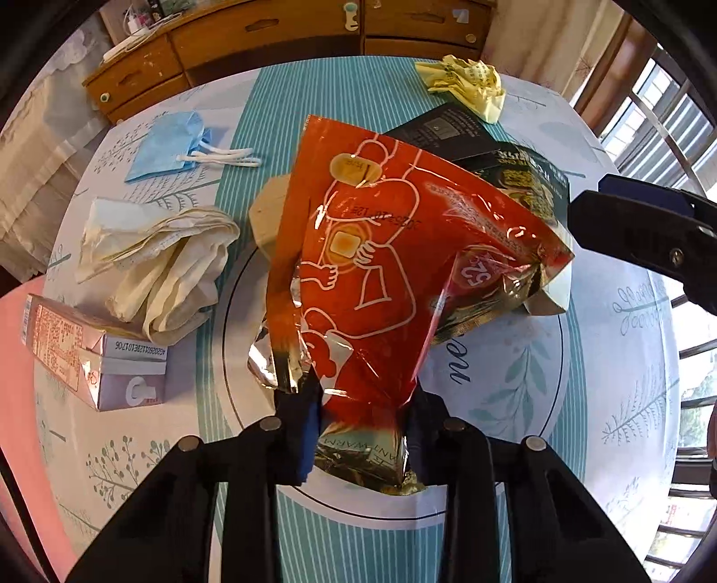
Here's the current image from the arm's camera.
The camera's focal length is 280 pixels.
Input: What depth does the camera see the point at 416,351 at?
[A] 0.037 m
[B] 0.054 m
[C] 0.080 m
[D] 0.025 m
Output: C
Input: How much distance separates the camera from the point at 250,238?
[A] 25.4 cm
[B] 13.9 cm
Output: B
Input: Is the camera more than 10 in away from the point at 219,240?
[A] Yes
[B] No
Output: B
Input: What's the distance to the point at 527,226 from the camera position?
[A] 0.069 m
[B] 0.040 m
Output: A
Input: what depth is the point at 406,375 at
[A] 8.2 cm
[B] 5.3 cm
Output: A
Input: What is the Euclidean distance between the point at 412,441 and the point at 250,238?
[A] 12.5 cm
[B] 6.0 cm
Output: A
